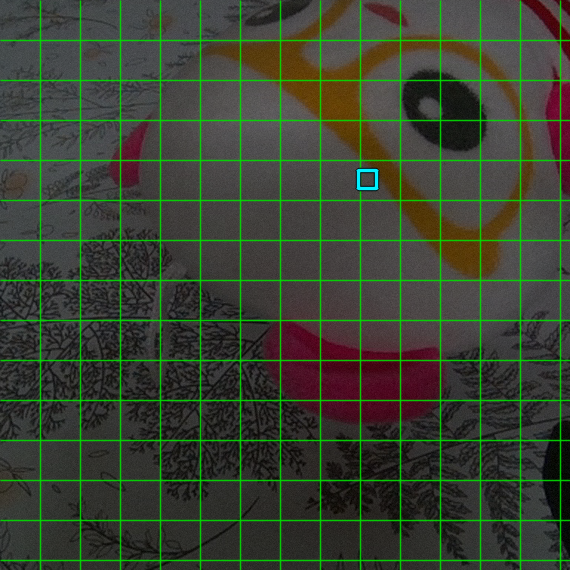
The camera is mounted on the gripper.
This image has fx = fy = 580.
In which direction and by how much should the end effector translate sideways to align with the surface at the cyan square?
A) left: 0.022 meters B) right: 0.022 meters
B)
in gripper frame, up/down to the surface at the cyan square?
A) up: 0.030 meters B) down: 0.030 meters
A)
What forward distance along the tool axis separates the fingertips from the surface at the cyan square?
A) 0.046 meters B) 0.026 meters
A)
